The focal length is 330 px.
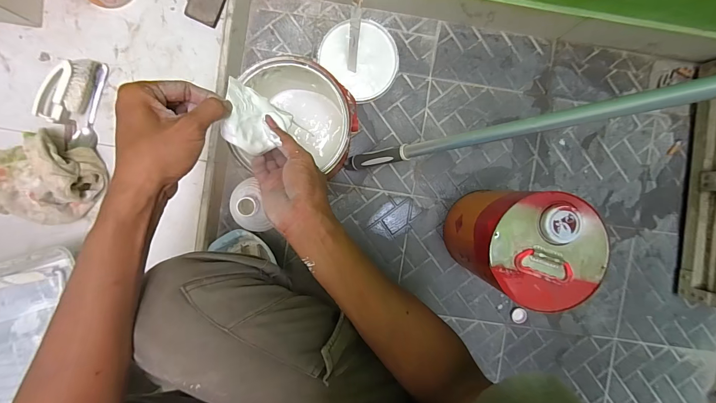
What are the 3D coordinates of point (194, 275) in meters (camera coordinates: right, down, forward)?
(-0.159, 0.072, 0.317)

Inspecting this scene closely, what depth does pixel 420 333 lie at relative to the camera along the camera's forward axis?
364mm

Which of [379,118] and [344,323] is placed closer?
[344,323]

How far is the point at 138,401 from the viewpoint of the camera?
0.42 m

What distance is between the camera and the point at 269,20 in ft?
2.18

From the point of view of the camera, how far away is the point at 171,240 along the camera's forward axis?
23.44 inches

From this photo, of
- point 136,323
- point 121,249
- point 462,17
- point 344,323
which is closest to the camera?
point 121,249

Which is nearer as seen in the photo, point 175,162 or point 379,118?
point 175,162

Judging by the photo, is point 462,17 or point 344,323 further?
point 462,17

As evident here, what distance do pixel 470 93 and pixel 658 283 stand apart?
0.59 meters

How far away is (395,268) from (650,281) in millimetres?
563

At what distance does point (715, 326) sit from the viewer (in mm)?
734

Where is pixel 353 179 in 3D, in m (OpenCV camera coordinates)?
(-0.010, -0.046, 0.688)

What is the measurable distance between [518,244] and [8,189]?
31.26 inches

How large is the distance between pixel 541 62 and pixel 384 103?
1.124 ft

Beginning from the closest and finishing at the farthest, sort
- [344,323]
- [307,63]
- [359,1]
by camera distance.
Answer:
[344,323] → [307,63] → [359,1]

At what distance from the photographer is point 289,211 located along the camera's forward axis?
1.141ft

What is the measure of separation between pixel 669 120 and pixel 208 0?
961 millimetres

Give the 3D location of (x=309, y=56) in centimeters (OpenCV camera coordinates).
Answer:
(-10.0, -30.0, 67.4)

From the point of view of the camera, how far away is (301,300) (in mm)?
369

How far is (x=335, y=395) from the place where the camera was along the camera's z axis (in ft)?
1.16

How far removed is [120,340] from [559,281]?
1.746 feet

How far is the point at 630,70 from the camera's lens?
70.4cm
